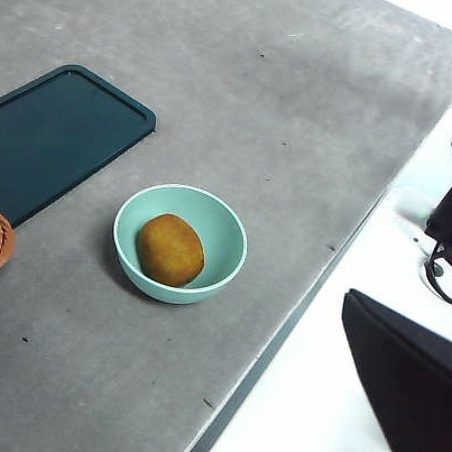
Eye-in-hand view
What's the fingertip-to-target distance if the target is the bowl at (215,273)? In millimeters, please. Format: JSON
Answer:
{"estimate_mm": 352}
